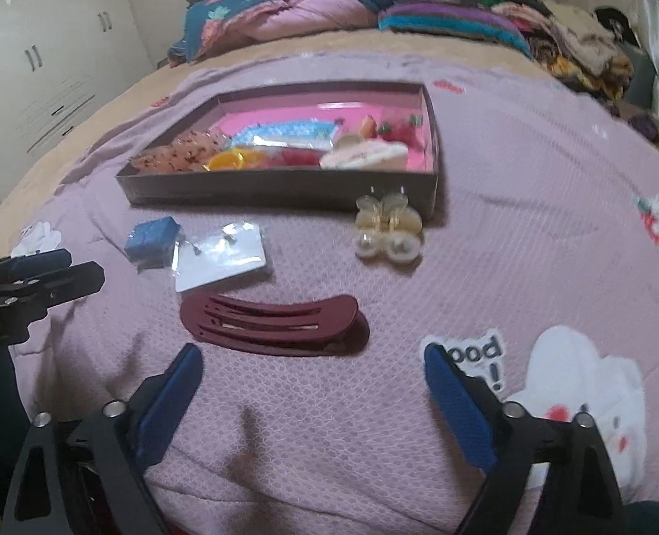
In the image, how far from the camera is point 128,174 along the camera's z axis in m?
0.250

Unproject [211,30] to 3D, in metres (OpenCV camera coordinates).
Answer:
(-0.512, -1.074, 0.909)

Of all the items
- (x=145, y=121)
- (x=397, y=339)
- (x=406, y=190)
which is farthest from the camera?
(x=145, y=121)

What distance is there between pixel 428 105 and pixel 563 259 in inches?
7.98

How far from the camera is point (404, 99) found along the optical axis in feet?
1.058

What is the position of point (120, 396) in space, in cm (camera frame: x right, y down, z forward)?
(-13.1, 8.2, 13.8)

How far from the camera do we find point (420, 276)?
0.565ft

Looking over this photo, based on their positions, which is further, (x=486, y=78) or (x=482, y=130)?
(x=486, y=78)

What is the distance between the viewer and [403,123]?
0.244 m

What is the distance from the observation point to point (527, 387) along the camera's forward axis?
12.2 cm

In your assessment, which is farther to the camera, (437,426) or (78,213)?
(78,213)

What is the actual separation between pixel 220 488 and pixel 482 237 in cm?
22.6

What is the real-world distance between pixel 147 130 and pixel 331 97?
0.319 meters

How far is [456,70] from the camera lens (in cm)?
43.5

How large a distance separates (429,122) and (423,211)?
0.378ft

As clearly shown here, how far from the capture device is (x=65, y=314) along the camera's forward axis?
18.2 centimetres

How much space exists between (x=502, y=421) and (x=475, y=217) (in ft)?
0.532

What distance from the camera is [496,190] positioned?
0.675 feet

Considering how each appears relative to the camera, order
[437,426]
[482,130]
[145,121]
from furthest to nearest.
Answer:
[145,121], [482,130], [437,426]

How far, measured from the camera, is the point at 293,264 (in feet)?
0.617

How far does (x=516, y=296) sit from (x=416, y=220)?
0.081 meters

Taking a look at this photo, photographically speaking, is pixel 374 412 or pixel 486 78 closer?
pixel 374 412

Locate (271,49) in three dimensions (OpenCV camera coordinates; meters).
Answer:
(-0.201, -0.798, 0.833)
